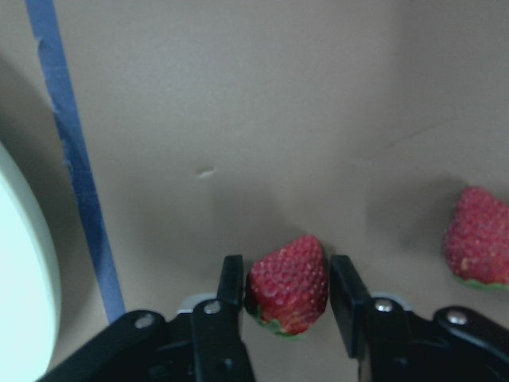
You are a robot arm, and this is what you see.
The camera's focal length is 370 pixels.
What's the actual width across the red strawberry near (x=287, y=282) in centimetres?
3.2 cm.
